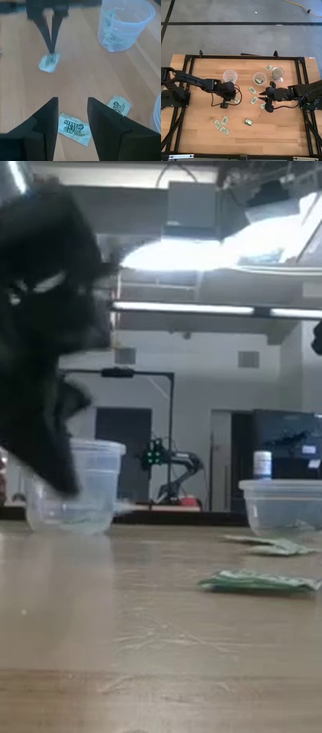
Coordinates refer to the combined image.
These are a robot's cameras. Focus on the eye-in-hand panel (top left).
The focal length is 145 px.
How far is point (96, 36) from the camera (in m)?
0.36
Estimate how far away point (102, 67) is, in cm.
30.9
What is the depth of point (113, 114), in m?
0.07
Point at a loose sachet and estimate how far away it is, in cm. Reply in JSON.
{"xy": [74, 128], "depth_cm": 23.8}
